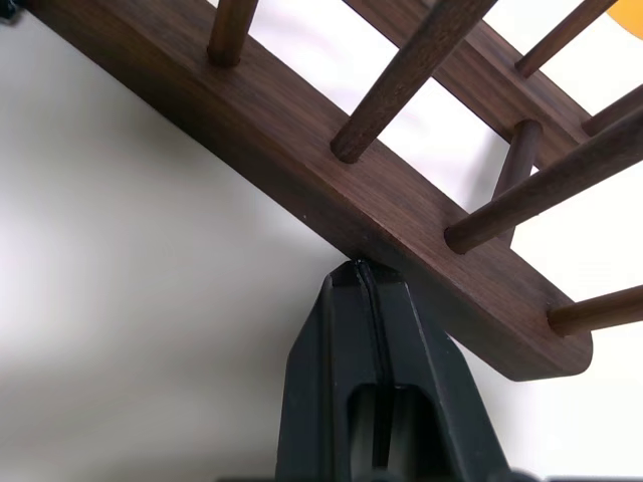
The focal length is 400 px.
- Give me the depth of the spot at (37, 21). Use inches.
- Estimated at 3.8 in.
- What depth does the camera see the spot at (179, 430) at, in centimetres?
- Approximately 7.9 cm.
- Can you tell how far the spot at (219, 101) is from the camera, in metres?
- Maybe 0.088 m.
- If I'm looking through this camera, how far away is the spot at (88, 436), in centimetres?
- It's about 7.4 cm away.
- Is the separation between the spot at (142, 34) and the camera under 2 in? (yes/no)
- No
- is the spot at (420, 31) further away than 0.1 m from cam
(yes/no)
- No
